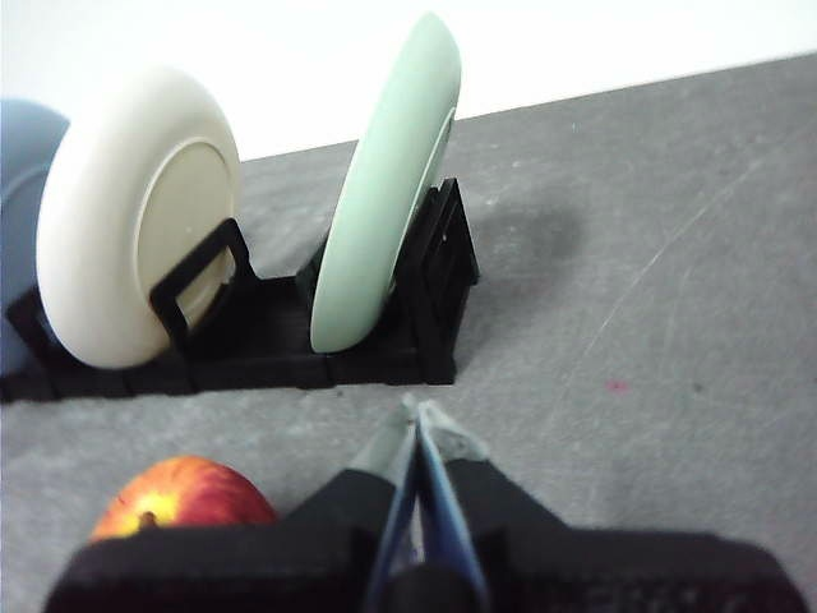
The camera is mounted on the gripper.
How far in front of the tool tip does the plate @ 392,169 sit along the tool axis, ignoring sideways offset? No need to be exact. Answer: Roughly 5 inches
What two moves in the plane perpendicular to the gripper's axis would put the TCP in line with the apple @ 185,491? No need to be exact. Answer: 4 inches left, 3 inches down
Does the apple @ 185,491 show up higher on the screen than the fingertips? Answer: No
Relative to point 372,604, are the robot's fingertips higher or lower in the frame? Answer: Higher
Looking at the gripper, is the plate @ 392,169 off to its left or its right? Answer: Left
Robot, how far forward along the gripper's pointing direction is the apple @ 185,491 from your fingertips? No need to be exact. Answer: Roughly 3 inches
